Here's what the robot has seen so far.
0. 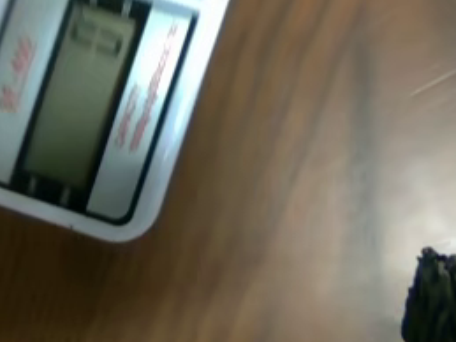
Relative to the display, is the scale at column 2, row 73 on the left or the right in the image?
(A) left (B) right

(A) left

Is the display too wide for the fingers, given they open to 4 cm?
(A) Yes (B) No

(B) No

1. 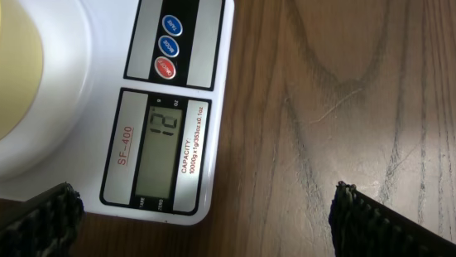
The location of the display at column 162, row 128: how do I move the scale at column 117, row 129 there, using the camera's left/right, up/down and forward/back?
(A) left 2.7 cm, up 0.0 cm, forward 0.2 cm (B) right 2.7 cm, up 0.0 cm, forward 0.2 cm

(B) right 2.7 cm, up 0.0 cm, forward 0.2 cm

